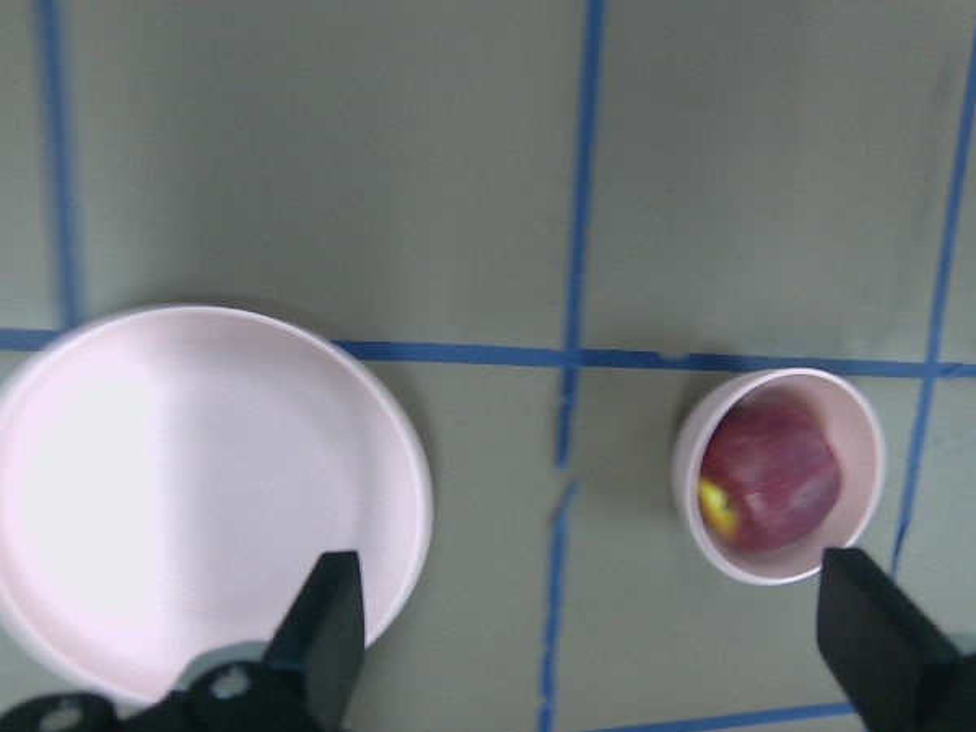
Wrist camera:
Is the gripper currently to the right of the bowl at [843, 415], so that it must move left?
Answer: No
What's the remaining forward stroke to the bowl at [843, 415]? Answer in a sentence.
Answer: The fingertips would draw level with the bowl at [843, 415] after a forward move of 0.268 m.
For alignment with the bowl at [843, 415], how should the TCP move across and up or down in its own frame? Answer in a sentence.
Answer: The alignment correction needed for the bowl at [843, 415] in the tool frame is 0.155 m right and 0.032 m down.
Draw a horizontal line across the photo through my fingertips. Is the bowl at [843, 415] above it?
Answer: Yes.
